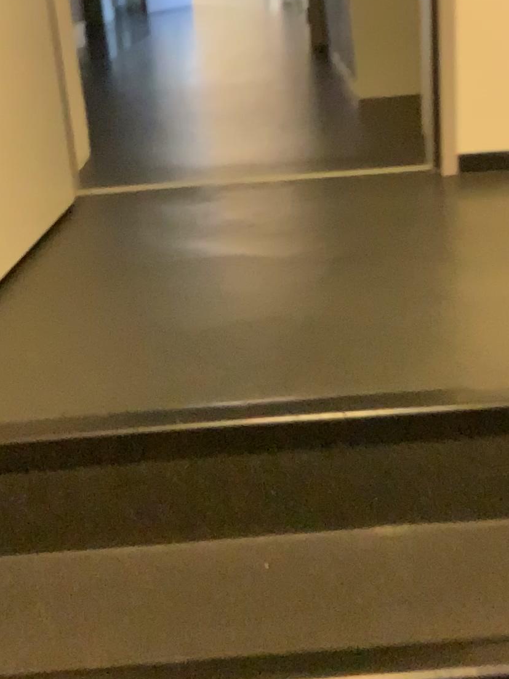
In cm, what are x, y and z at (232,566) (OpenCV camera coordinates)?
(-3, 28, 128)

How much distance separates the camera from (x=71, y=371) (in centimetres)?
146

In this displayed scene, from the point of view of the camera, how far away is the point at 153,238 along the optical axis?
2037mm

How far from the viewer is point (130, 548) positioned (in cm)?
133

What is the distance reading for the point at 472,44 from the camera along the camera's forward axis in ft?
7.41

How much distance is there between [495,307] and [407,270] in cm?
23

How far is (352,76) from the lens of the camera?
3.84 meters

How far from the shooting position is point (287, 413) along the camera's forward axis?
129 cm

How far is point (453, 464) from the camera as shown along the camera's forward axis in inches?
50.4

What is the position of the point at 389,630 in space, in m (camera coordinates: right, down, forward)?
(0.15, 0.33, 1.15)

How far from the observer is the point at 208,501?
132cm

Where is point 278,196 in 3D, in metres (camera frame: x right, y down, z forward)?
(0.06, -0.33, 2.28)

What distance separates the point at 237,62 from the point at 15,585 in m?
3.63

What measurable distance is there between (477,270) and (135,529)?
748 millimetres

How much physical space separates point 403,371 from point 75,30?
1814 millimetres

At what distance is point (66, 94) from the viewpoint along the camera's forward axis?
235 centimetres
